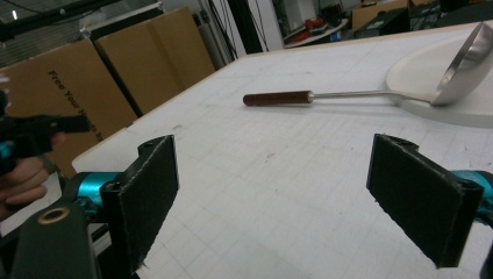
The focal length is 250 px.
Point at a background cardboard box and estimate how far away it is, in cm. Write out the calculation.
Position in the image: (155, 54)
Edge pixels: (116, 79), (198, 32)
Span in the image = sqrt((198 - 116)**2 + (79 - 32)**2) = 95 px
Physical span ~ 75.1 cm
Distance from the camera = focal length * physical span / span in the image = 250 * 75.1 / 95 = 197.6 cm
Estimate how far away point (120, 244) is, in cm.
6.3
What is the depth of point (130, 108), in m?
1.92
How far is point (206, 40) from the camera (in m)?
2.23
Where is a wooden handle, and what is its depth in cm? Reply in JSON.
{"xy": [297, 97], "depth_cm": 33.7}
